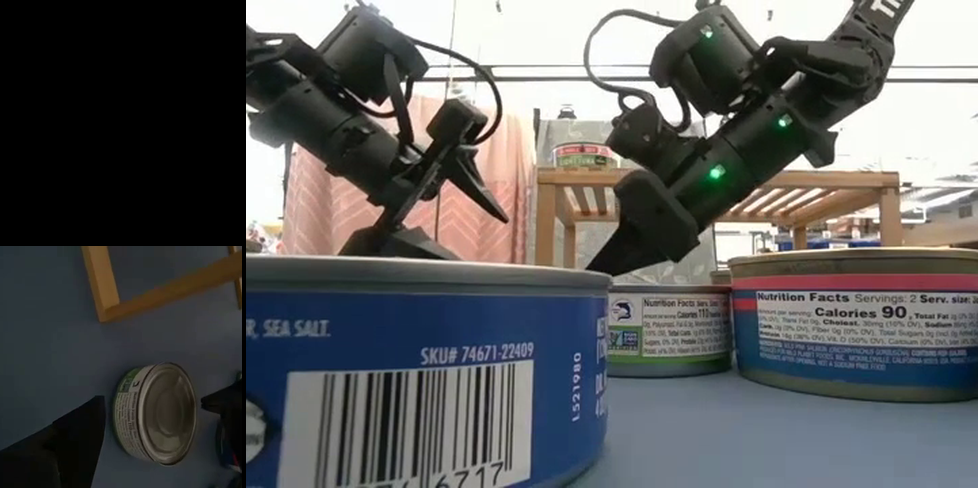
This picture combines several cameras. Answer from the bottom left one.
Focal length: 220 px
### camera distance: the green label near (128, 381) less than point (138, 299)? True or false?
False

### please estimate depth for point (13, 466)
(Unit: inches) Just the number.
2

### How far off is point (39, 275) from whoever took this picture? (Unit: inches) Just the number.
6

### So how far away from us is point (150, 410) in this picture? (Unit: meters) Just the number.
0.17

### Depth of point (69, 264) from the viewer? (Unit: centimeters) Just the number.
18

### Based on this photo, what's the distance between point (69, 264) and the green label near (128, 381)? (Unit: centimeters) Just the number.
10

